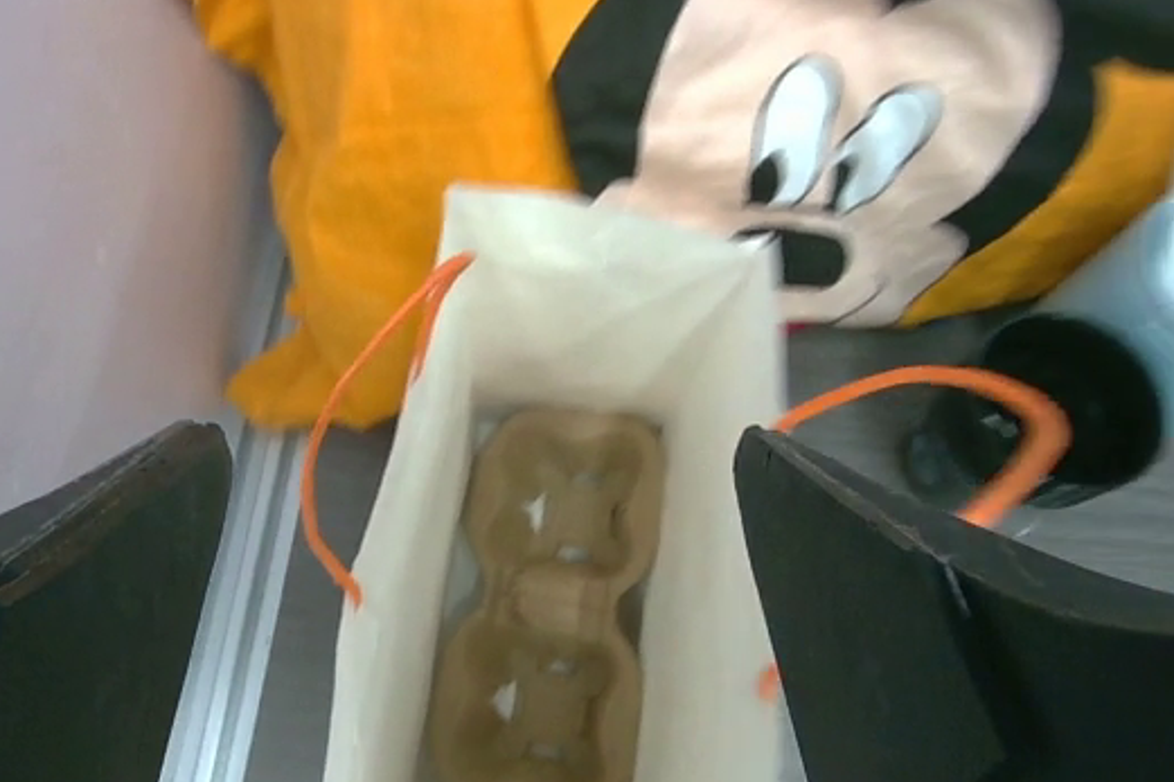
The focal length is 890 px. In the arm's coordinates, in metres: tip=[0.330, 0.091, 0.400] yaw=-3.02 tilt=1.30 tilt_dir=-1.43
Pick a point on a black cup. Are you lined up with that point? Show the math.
Black cup: pixel (1071, 361)
Going straight down, the gripper lands at: (530, 642)
Error right in the image: about 0.278 m
Error up in the image: about 0.123 m
Image right, in the arm's axes = (cos(yaw), sin(yaw)) = (cos(-3.02), sin(-3.02)) = (-0.993, -0.121)
Image up, in the arm's axes = (-sin(yaw), cos(yaw)) = (0.121, -0.993)
Move = error right * image right + error up * image up = 0.278 * (-0.993, -0.121) + 0.123 * (0.121, -0.993) = (-0.261, -0.156) m
Goal = tip + move = (0.330, 0.091) + (-0.261, -0.156) = (0.069, -0.065) m
Distance to move = sqrt((-0.261)^2 + (-0.156)^2) = 0.304 m
Lined up (within 0.02 m)? 0.304 >= 0.02, so no
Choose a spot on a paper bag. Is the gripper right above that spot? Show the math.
Paper bag: pixel (591, 307)
Going straight down, the gripper lands at: (530, 642)
Error right in the image: about 0.031 m
Error up in the image: about 0.112 m
Image right, in the arm's axes = (cos(yaw), sin(yaw)) = (cos(-3.02), sin(-3.02)) = (-0.993, -0.121)
Image up, in the arm's axes = (-sin(yaw), cos(yaw)) = (0.121, -0.993)
Move = error right * image right + error up * image up = 0.031 * (-0.993, -0.121) + 0.112 * (0.121, -0.993) = (-0.017, -0.115) m
Goal = tip + move = (0.330, 0.091) + (-0.017, -0.115) = (0.313, -0.024) m
Distance to move = sqrt((-0.017)^2 + (-0.115)^2) = 0.116 m
Lined up (within 0.02 m)? 0.116 >= 0.02, so no
